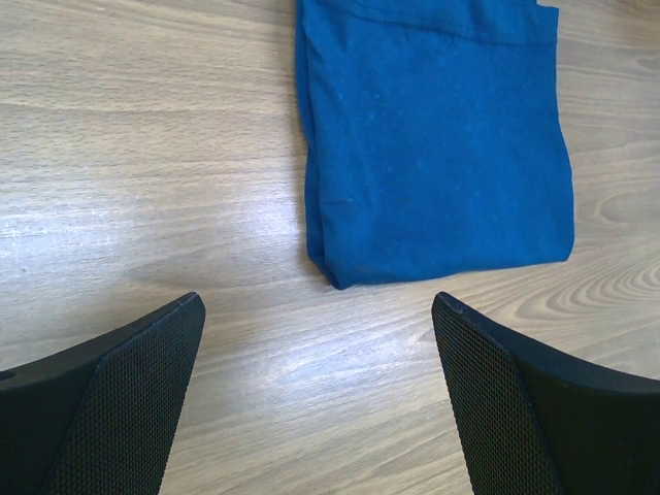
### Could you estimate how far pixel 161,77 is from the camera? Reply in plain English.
Pixel 161,77 is at a depth of 20.2 cm.

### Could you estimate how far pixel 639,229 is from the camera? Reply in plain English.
Pixel 639,229 is at a depth of 38.0 cm.

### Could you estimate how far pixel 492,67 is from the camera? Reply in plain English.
Pixel 492,67 is at a depth of 29.2 cm.

